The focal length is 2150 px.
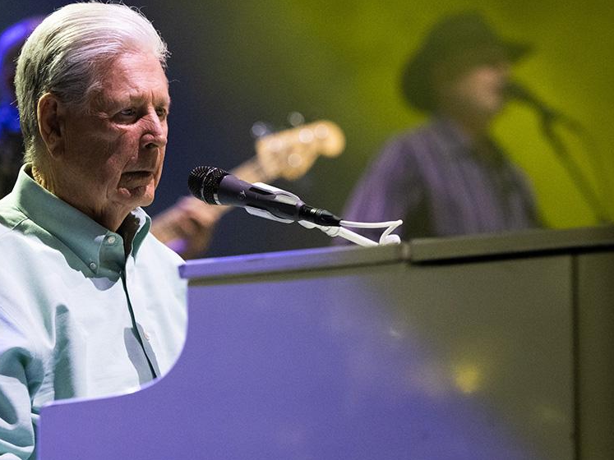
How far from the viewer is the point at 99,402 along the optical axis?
247 centimetres

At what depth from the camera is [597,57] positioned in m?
9.46

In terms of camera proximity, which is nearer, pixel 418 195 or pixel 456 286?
pixel 456 286

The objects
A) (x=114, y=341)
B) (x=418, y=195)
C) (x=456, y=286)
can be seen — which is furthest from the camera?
(x=418, y=195)

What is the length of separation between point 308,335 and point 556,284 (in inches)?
13.1

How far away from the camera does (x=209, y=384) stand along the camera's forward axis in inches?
93.0

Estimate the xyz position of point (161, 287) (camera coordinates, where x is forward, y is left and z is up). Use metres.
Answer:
(3.74, 0.25, -0.10)

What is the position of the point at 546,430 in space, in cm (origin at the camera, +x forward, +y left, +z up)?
(201, -22, -19)

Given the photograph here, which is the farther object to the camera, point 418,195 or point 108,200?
point 418,195

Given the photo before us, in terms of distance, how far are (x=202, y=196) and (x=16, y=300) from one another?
1.03 ft

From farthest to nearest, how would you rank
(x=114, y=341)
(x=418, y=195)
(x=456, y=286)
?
1. (x=418, y=195)
2. (x=114, y=341)
3. (x=456, y=286)

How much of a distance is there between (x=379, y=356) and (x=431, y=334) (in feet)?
0.25

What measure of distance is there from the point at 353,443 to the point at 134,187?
143 centimetres

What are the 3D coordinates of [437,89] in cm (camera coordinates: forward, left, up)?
(969, -59, 63)

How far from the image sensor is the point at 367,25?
32.8 feet

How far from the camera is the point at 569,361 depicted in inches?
78.9

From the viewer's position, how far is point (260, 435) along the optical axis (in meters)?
2.29

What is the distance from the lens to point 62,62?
356cm

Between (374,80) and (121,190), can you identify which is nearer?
(121,190)

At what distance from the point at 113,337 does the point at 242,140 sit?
6.37 meters

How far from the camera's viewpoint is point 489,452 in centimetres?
206

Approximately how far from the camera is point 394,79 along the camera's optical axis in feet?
32.5

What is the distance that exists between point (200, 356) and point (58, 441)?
22 cm
